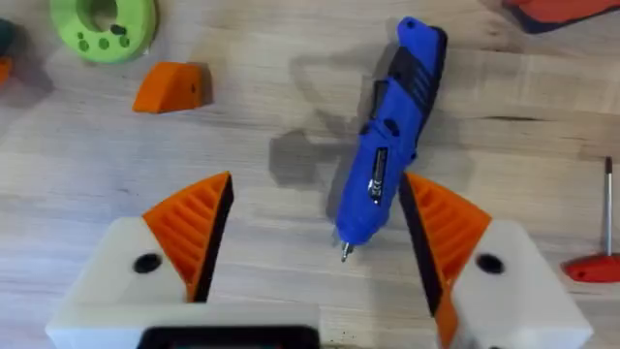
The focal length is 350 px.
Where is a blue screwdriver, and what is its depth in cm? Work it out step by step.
Location: (405, 91)
Opposite edges: (351, 252), (426, 25)
Apparent size = √((426 − 351)² + (252 − 25)²) = 239 px
Actual size ≈ 21.4 cm
Depth = focal length × actual size ÷ apparent size = 350 × 21.4 ÷ 239 = 31.3 cm
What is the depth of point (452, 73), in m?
0.326
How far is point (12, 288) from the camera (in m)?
0.399
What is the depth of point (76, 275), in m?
0.393
